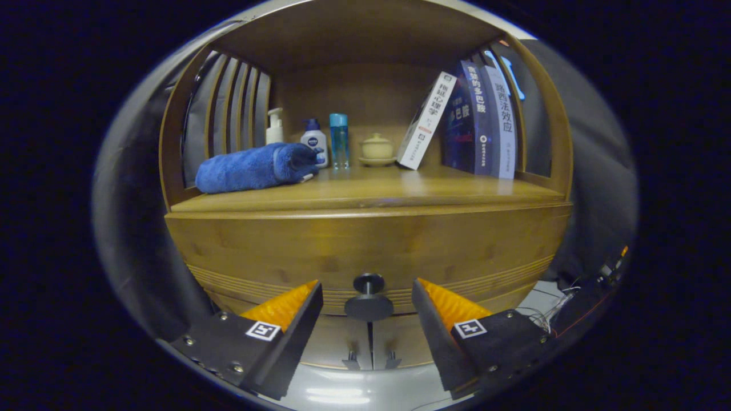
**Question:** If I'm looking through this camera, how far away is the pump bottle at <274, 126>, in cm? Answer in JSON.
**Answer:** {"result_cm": 35.3}

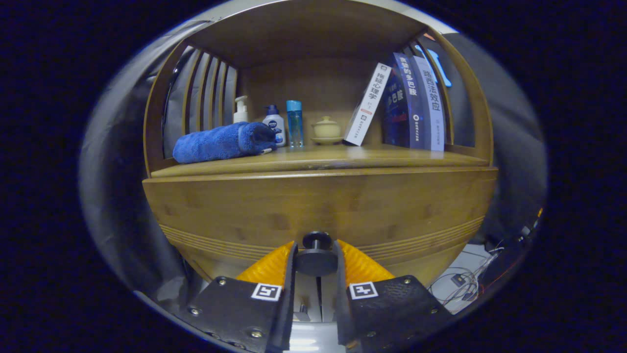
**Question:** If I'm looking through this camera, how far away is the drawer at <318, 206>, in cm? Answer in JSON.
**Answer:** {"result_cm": 13.8}

